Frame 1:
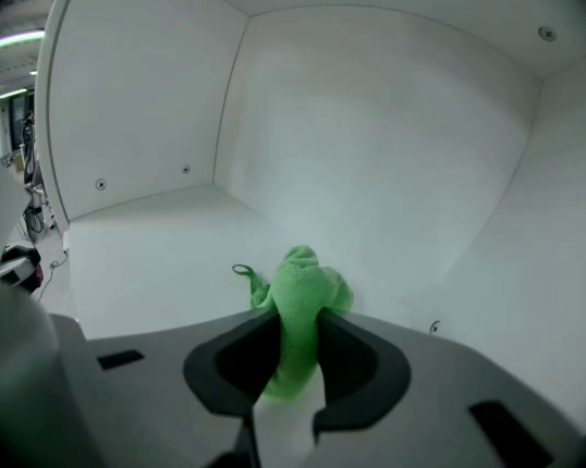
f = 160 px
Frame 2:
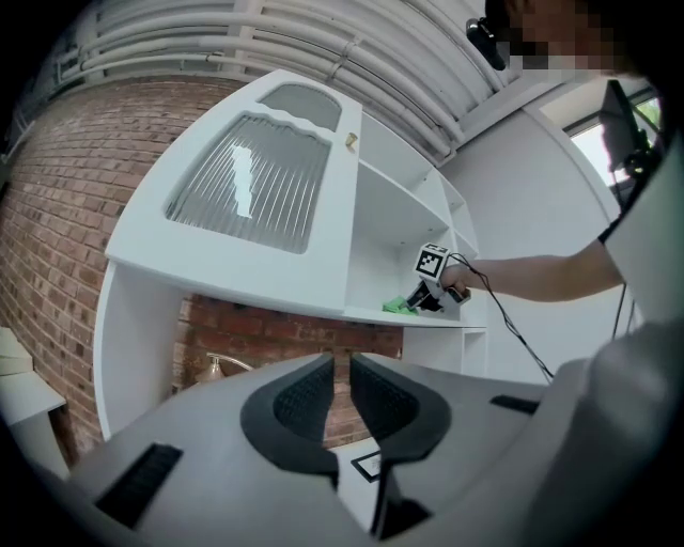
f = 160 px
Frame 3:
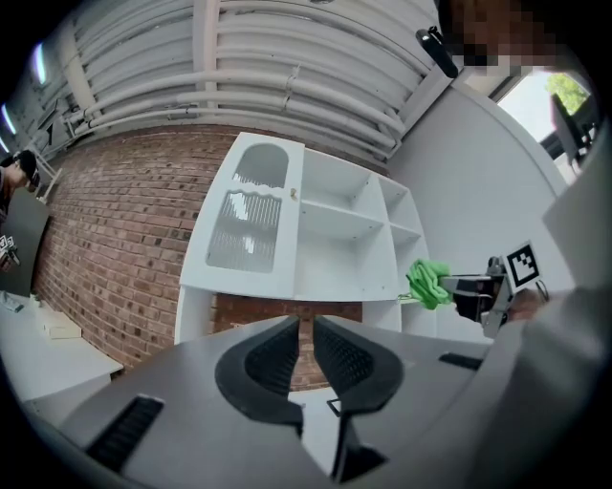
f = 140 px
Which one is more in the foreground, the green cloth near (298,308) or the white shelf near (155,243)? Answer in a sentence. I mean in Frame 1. Between the green cloth near (298,308) and the white shelf near (155,243), the one more in the foreground is the green cloth.
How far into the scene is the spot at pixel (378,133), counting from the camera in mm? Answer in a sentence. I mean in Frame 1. The spot at pixel (378,133) has a depth from the camera of 134 millimetres.
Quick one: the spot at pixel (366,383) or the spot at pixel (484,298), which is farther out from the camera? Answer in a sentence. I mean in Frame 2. Seen from the camera, of the spot at pixel (484,298) and the spot at pixel (366,383) the further one is the spot at pixel (484,298).
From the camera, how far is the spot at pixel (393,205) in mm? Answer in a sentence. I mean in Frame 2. The photo places the spot at pixel (393,205) at a depth of 430 millimetres.
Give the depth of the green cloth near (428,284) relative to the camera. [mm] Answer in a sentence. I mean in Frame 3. The camera sees the green cloth near (428,284) at a depth of 221 millimetres.
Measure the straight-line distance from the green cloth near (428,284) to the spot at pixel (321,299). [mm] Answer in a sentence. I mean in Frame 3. The green cloth near (428,284) and the spot at pixel (321,299) are 274 millimetres apart.
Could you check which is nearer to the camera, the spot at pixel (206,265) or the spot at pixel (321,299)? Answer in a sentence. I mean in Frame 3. Weighing the spot at pixel (206,265) against the spot at pixel (321,299) for camera distance, the nearer is the spot at pixel (206,265).
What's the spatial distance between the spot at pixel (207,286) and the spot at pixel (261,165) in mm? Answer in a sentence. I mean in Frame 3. distance from the spot at pixel (207,286) to the spot at pixel (261,165) is roughly 445 millimetres
